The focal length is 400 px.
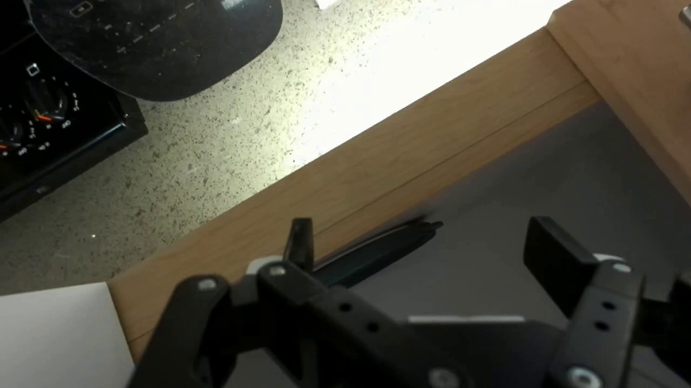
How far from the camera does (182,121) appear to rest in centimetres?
64.9

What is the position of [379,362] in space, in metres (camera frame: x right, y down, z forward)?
(0.006, 0.031, 0.074)

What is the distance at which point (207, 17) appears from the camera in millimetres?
502

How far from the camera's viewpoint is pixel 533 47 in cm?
28.9

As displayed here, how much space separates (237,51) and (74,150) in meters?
0.261

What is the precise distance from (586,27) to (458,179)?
131 mm

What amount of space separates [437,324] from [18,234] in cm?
80.3

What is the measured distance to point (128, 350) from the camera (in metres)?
0.293

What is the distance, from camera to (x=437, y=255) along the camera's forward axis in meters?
0.531

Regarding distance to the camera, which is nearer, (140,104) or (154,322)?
(154,322)

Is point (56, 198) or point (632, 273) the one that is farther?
point (56, 198)

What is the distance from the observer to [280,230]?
0.297 m

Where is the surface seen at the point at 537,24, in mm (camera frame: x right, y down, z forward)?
(282, -254, 589)

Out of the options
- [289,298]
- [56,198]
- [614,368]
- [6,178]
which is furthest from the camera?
[56,198]

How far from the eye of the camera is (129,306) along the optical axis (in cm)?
30.4

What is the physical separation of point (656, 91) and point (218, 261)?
12.48 inches

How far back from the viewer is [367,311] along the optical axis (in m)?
0.090

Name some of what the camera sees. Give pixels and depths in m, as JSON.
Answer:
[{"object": "open cupboard", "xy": [432, 139], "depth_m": 0.292}]
